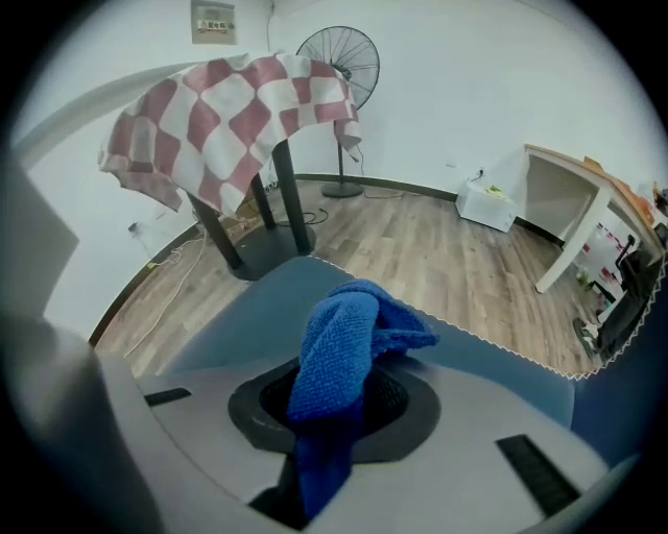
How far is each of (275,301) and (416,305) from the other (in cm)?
61.3

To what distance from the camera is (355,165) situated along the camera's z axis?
1556mm

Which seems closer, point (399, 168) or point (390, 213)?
point (390, 213)

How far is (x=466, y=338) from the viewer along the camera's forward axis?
11.6 centimetres

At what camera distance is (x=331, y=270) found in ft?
0.604

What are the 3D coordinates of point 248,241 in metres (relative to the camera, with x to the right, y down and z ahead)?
(-0.613, -0.178, 0.998)

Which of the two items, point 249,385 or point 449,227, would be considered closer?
point 249,385

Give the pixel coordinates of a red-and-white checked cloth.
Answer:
(241, 105)

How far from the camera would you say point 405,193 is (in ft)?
4.719

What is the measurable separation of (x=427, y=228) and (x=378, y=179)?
891 millimetres

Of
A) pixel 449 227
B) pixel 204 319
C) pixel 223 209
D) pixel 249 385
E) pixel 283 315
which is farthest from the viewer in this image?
pixel 449 227

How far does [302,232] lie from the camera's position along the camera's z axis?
81.5 centimetres

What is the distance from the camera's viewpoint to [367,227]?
3.354 ft

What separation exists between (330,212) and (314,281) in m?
1.131

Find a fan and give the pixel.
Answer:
(339, 64)

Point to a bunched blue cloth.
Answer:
[339, 349]

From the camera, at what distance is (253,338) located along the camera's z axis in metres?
0.128

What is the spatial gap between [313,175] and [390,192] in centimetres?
100.5

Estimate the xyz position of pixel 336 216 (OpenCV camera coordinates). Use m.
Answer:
(-0.008, -0.383, 1.153)

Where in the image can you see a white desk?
[583,231]

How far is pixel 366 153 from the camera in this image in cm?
141.1
